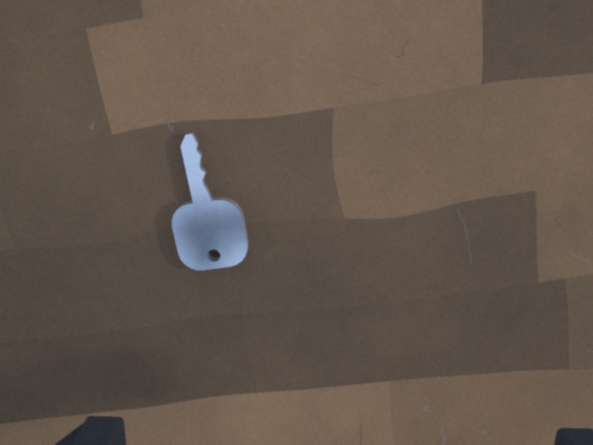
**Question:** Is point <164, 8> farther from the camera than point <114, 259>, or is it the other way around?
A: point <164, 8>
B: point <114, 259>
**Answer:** B

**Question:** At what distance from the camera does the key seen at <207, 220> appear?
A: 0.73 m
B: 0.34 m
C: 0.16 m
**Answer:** C

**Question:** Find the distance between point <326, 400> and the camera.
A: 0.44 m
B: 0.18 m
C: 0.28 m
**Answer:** B

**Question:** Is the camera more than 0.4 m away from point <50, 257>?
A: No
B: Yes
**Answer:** A

